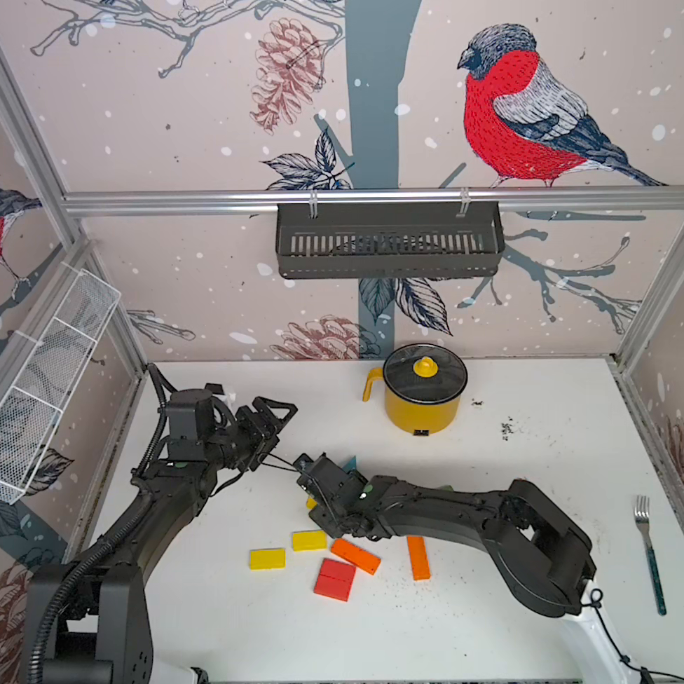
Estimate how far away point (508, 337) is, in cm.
122.0
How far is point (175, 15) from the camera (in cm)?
75.6
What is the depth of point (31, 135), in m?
0.840
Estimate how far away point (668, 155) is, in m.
0.895
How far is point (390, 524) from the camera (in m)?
0.677
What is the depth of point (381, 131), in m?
0.886
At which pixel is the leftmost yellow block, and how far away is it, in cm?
(268, 558), 92.0 cm
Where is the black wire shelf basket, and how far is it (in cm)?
(354, 240), 107.5 cm
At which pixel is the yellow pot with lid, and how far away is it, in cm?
(422, 387), 104.4 cm
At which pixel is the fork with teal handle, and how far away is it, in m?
(642, 503), 0.962 m
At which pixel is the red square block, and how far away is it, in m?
(335, 579), 0.907 m
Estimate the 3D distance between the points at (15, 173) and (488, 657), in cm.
112.6
